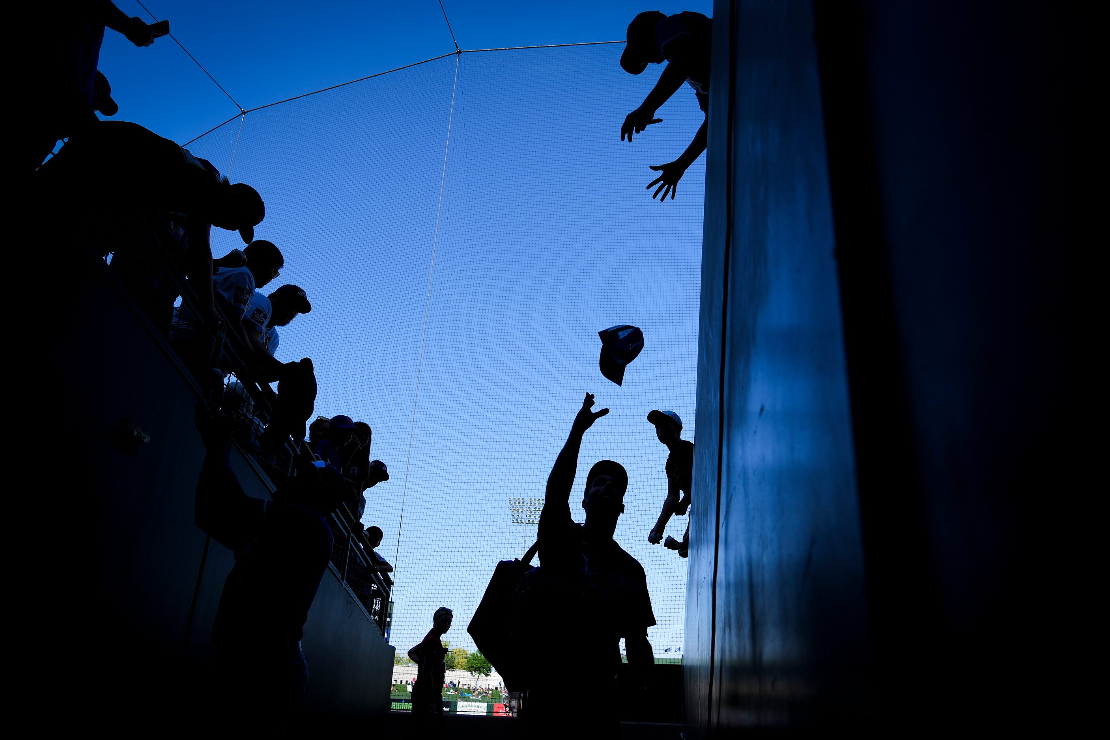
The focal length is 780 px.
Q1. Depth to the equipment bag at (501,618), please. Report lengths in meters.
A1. Estimated at 3.346 meters.

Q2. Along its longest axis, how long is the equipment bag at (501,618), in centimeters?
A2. Roughly 54.0 centimeters.

